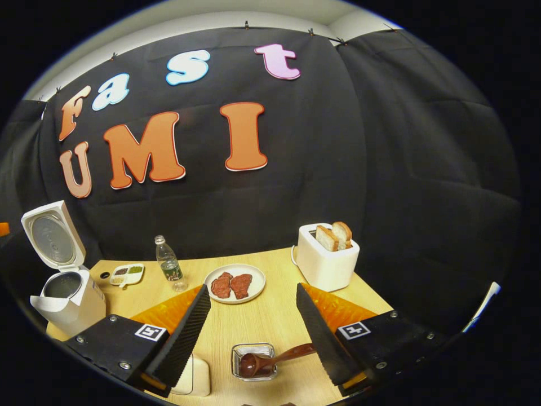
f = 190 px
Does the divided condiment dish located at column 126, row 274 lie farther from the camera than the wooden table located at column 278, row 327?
Yes.
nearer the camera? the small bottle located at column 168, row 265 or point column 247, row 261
The small bottle located at column 168, row 265 sits closer.
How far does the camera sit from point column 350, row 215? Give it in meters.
About 0.786 meters.
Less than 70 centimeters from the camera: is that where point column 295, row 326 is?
Yes.
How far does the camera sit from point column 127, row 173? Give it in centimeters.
It's about 54.6 centimeters away.
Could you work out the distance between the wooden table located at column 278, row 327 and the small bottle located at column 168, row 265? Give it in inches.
I'd say 14.2 inches.
